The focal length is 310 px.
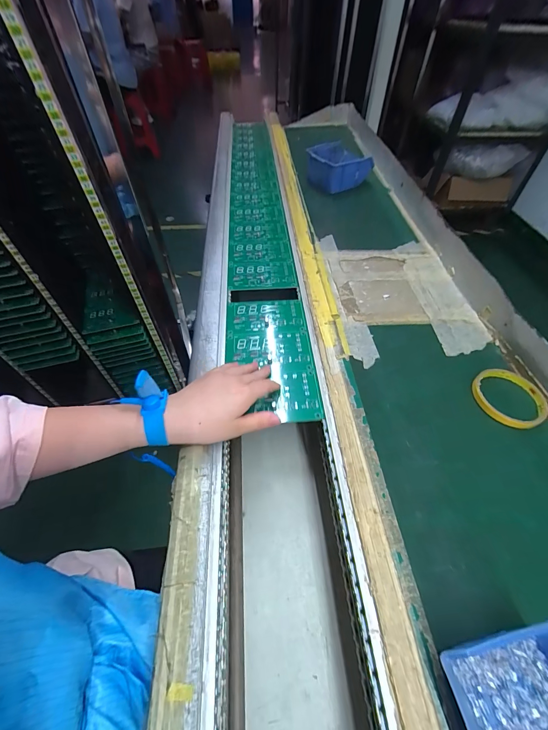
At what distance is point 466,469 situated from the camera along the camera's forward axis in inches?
13.49

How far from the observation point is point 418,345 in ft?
1.50

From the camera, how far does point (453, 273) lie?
55.6 centimetres

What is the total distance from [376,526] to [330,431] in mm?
109

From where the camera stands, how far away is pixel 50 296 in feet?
2.06

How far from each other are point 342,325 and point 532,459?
0.28 meters

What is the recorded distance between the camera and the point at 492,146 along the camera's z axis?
1570 millimetres

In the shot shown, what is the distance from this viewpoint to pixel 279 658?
0.33 metres

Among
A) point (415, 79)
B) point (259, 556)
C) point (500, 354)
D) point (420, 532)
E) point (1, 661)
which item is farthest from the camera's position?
point (415, 79)

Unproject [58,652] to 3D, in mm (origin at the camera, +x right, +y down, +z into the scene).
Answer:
(-168, 224, 240)

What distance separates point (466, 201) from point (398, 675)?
2.26m

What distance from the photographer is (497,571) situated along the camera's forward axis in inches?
11.15

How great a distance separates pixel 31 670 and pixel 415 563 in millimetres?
310

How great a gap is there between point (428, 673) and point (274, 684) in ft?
0.55

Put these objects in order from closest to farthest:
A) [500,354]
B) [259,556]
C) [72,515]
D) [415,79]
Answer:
[259,556]
[500,354]
[72,515]
[415,79]

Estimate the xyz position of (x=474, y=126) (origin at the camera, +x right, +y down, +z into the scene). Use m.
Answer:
(0.972, -1.160, 1.500)

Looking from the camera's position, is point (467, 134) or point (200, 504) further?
point (467, 134)

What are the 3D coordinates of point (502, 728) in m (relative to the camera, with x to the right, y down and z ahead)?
(0.161, 0.257, 0.218)

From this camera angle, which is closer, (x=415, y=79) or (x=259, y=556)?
(x=259, y=556)

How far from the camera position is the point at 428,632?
251 millimetres

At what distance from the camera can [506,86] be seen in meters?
1.51

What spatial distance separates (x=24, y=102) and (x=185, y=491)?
2.588ft

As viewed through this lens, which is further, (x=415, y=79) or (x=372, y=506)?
(x=415, y=79)
